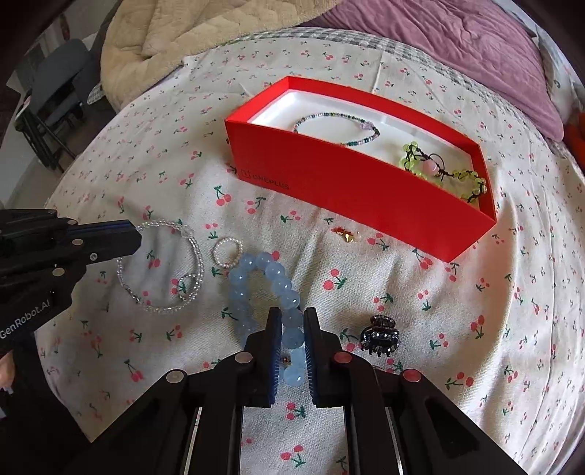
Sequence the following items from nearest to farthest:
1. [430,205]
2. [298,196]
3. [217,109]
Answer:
[430,205], [298,196], [217,109]

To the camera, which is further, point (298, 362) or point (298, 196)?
point (298, 196)

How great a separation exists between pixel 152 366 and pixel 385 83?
40.6 cm

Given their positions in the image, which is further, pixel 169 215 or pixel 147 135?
pixel 147 135

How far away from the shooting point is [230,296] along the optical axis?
0.446ft

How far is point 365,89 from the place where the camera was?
0.743 feet

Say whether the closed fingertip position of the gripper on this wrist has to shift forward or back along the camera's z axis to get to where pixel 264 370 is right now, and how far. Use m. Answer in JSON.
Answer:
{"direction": "back", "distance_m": 0.056}

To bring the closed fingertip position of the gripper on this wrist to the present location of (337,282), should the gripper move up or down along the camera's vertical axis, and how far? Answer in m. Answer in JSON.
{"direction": "up", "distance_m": 0.021}

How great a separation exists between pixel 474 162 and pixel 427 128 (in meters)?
0.05

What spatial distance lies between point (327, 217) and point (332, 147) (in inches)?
2.15

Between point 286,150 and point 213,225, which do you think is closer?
point 286,150

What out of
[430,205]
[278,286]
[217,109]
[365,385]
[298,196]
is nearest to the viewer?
[365,385]

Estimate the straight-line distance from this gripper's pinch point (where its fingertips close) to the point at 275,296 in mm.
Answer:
18

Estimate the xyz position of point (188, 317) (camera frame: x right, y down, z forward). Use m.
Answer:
(-0.066, 0.038, 0.128)

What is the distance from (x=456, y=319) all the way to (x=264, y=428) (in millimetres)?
138

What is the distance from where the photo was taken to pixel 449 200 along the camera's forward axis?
0.10m

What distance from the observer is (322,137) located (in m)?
0.14

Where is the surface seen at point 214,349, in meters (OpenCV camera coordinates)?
(-0.047, 0.055, 0.121)

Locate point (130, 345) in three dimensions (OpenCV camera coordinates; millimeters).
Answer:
(-112, 61, 116)

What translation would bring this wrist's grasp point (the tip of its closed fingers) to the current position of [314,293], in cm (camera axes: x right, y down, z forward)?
(1.2, -1.5, 0.5)

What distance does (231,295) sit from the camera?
0.447 feet

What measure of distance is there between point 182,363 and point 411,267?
161 mm

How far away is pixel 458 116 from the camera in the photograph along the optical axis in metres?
0.21

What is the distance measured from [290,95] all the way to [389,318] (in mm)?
191

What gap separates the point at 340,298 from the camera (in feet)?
0.43

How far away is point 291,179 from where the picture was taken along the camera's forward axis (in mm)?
145

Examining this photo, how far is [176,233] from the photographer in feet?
0.49
